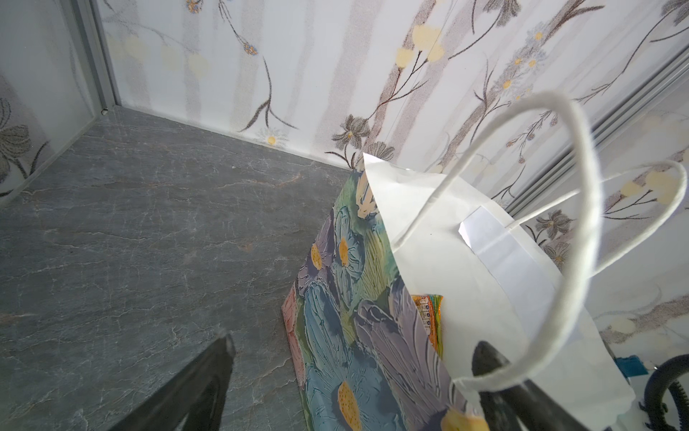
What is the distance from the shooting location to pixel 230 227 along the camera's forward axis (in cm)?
40.0

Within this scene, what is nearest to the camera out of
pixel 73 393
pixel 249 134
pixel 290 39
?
pixel 73 393

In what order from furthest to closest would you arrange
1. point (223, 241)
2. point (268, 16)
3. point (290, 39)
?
point (290, 39), point (268, 16), point (223, 241)

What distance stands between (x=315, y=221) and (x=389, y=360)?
366 mm

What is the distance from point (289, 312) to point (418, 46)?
1.796 feet

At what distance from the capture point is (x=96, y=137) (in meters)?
0.405

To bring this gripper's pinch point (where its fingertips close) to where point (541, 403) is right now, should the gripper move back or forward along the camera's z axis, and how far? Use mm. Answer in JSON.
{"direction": "back", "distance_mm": 30}

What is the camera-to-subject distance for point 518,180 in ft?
2.786

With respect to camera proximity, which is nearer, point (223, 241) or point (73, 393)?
point (73, 393)

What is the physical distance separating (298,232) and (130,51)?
1.447 feet

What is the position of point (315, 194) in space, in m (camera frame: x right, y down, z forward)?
(-0.082, -0.039, 0.536)

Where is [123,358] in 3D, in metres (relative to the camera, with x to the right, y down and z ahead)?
(-0.243, 0.144, 0.255)

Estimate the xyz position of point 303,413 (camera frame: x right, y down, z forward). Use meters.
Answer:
(-0.058, 0.223, 0.286)

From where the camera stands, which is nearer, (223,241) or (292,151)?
(223,241)

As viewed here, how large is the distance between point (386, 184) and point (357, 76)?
42.5 cm

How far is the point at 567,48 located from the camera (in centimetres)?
56.5

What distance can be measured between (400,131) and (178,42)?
0.505 m

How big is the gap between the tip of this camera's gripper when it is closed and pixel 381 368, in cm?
6.6

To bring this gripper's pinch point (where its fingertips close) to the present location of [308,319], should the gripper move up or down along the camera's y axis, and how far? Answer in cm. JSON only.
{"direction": "down", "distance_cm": 5.5}

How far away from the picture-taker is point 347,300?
0.182 meters

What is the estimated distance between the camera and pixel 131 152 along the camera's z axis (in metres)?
0.414

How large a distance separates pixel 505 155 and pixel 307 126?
62.0 centimetres

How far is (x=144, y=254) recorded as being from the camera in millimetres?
324

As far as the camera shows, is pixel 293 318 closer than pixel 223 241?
Yes

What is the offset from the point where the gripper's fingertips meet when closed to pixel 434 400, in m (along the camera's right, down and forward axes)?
(0.037, 0.026, 0.012)

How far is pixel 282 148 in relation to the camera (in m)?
0.621

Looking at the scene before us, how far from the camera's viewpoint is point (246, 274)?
362mm
